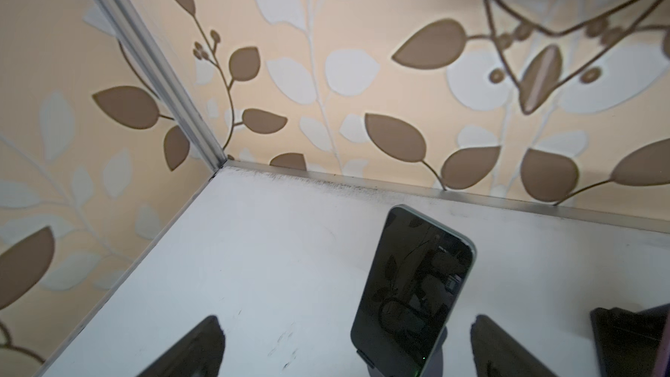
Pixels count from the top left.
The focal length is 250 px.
Input: how far the phone seen at column 424, row 258 from gripper fingers
Output: ~11.8 cm
Input: Would a move to the left bring the gripper in line with the black stand seen at column 628, row 333?
Output: No
Input: How much more forward travel do the fingers need to be level with the black stand seen at column 628, row 333?
Output: ~9.9 cm
